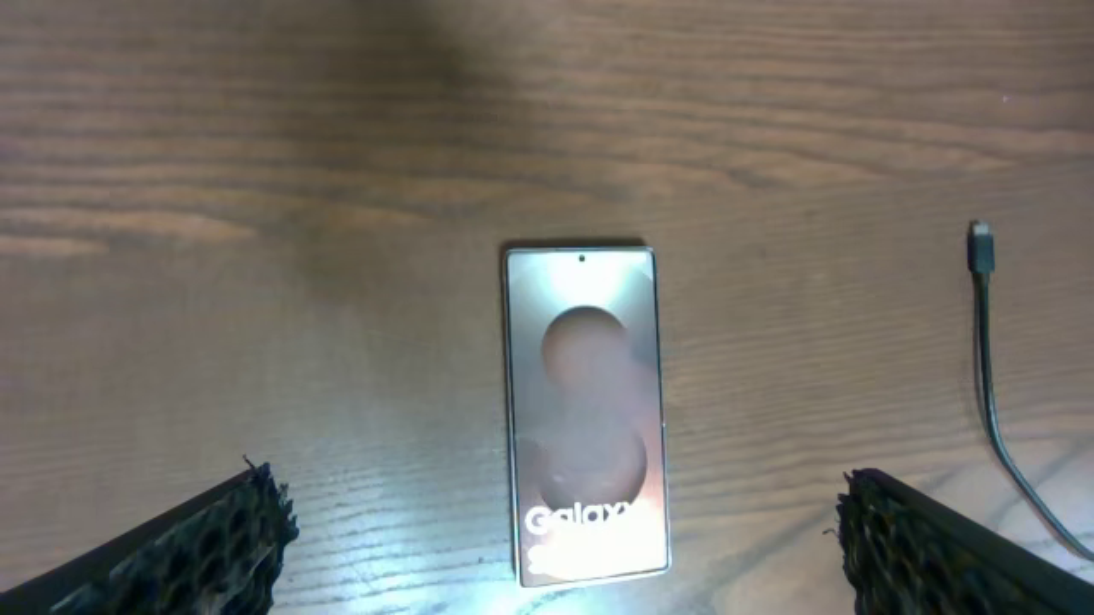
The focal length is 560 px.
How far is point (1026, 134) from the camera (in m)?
0.35
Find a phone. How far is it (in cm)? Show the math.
Location: (583, 352)
Endpoints: (578, 249), (593, 580)
Size in the image = sqrt((593 - 578)^2 + (580 - 249)^2) = 331 px
Physical size: about 16.0 cm
Depth = focal length * physical size / size in the image = 560 * 16.0 / 331 = 27.1 cm
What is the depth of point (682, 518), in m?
0.29
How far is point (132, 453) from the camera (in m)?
0.23
